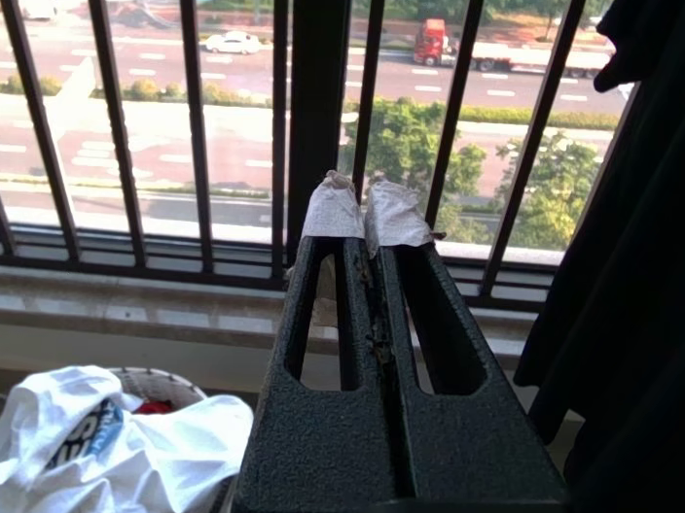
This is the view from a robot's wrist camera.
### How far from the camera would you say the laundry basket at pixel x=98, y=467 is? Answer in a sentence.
The laundry basket at pixel x=98, y=467 appears at a camera distance of 80.5 centimeters.

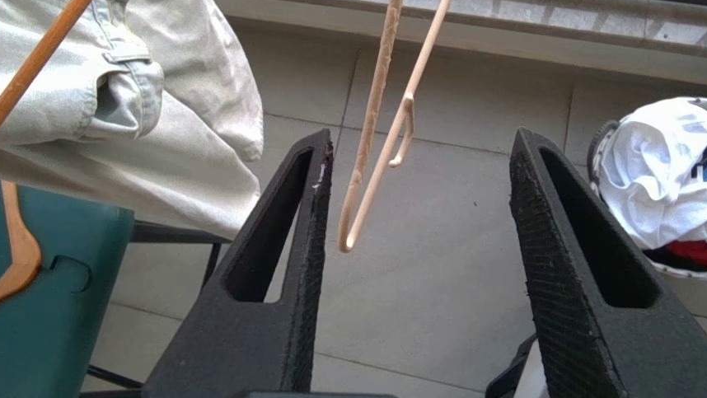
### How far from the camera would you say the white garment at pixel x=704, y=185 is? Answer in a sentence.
The white garment at pixel x=704, y=185 appears at a camera distance of 92.4 centimeters.

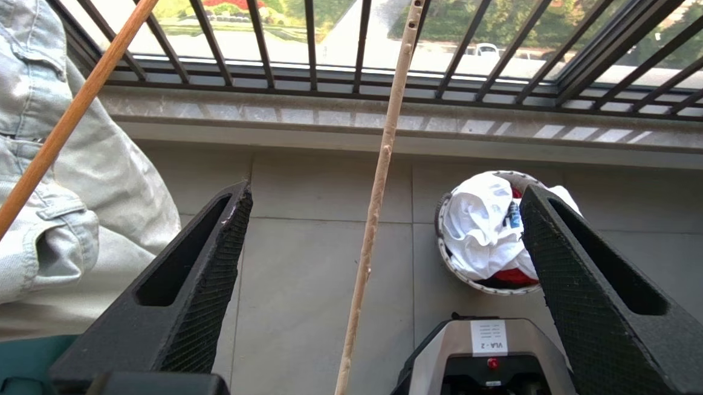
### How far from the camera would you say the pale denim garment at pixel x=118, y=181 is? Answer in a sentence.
The pale denim garment at pixel x=118, y=181 appears at a camera distance of 61.9 centimeters.

